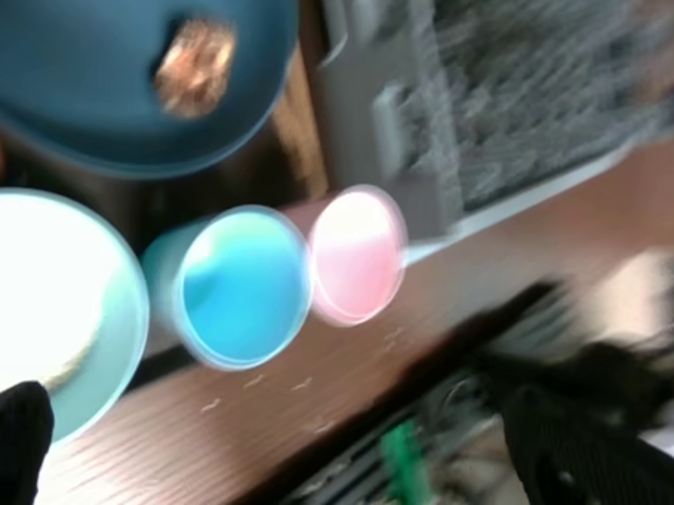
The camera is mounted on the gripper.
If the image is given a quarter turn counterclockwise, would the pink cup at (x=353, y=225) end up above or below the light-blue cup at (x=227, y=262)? above
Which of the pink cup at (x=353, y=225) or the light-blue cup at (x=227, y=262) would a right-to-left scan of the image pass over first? the pink cup
